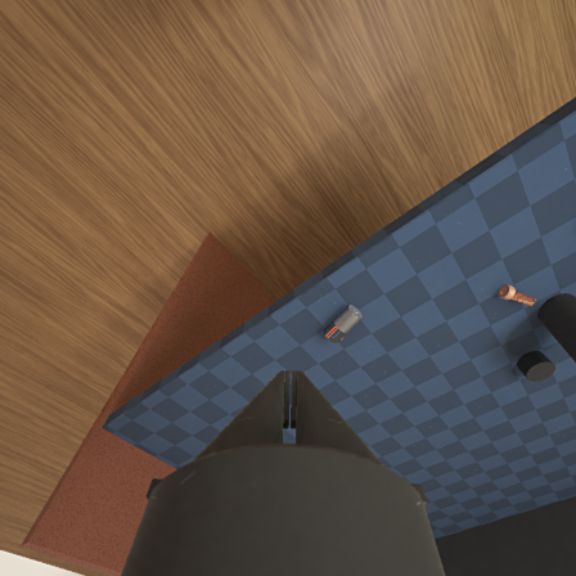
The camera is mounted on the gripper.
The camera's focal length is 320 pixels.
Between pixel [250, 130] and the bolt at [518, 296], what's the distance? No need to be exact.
105 cm.
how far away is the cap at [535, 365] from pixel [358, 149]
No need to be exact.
98 cm.
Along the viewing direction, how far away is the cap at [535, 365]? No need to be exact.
44 cm.
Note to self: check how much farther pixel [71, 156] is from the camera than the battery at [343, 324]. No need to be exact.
82 cm.
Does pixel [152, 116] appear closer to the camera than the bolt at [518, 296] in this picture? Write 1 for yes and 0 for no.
0
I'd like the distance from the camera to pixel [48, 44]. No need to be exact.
107 cm.
